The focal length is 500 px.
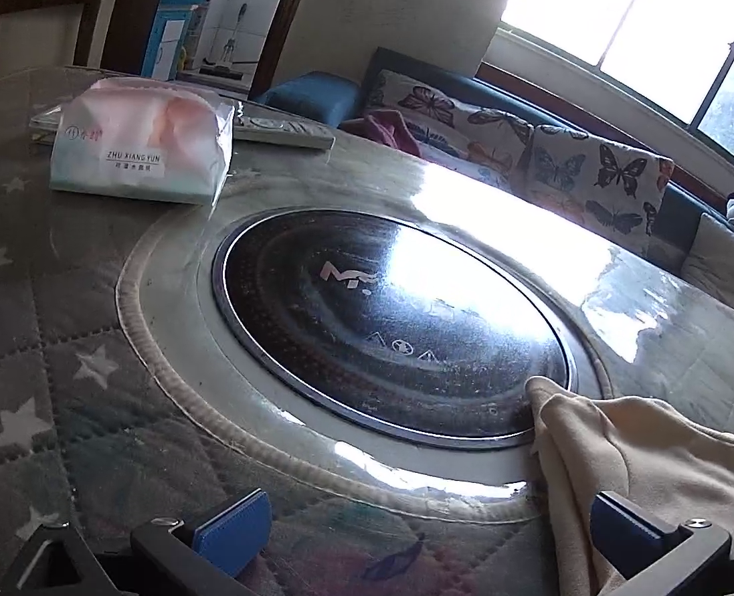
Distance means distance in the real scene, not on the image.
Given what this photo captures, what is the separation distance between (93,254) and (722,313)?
0.744 m

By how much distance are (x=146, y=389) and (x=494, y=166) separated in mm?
1754

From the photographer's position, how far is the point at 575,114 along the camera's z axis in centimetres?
213.9

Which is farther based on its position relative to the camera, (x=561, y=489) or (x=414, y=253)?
(x=414, y=253)

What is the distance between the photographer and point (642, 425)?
230mm

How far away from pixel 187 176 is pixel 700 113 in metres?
3.153

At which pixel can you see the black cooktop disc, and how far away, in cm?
[388, 324], 28.3 cm

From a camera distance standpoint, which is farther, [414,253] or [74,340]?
[414,253]

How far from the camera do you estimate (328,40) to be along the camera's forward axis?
1.833 meters

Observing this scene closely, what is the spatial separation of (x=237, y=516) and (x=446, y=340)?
0.193 metres

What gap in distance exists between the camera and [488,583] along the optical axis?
0.154 metres

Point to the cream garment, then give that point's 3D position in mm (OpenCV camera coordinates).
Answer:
(662,458), at (151, 79, 212)

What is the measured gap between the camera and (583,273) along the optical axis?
464 mm

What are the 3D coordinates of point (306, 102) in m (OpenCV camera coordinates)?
(-0.170, -0.520, 1.237)

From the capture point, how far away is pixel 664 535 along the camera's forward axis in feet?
0.275

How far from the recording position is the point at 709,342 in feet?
1.491

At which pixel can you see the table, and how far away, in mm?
(60, 385), 170 mm

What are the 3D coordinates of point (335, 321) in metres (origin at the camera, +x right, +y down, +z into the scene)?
(-0.017, 0.012, 0.268)

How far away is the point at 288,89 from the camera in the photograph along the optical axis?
1.280m

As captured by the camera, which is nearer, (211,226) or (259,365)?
(259,365)
